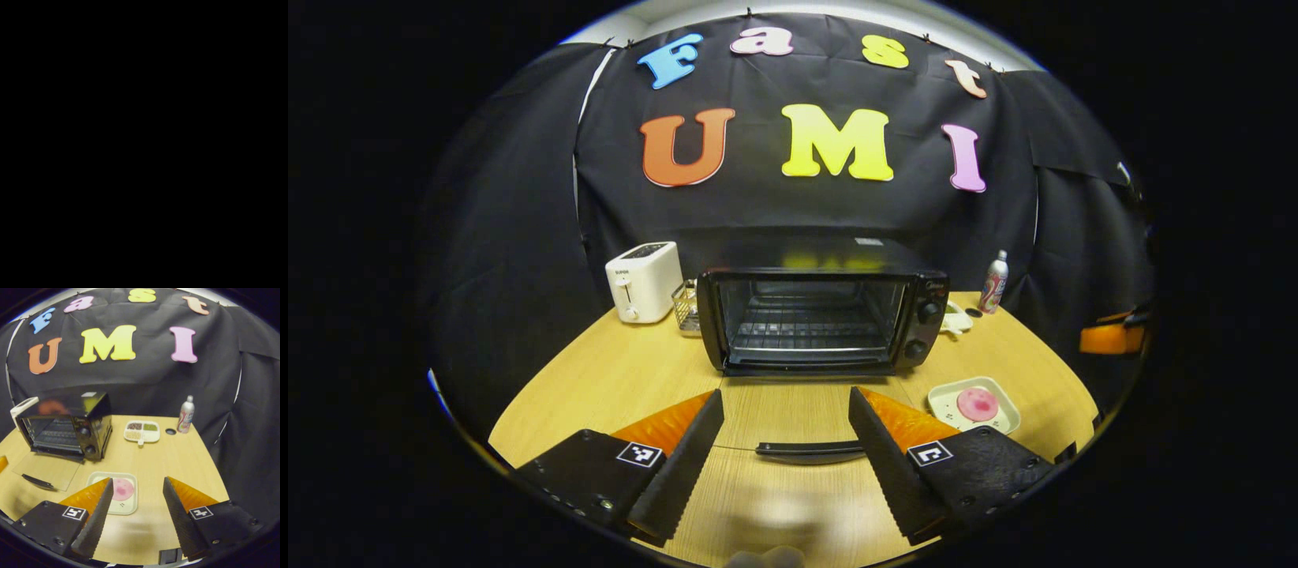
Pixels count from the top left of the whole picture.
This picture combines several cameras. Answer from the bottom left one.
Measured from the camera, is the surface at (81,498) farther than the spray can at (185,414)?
no
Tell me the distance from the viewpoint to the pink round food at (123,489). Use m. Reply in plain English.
From where the picture was taken, the pink round food at (123,489) is about 0.316 m away.
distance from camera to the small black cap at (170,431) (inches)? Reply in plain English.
The estimated depth of the small black cap at (170,431) from the camera is 23.4 in.
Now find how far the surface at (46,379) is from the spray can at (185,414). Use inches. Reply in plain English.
Going straight from the spray can at (185,414) to the surface at (46,379) covers 36.3 in.
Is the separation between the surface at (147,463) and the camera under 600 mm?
yes
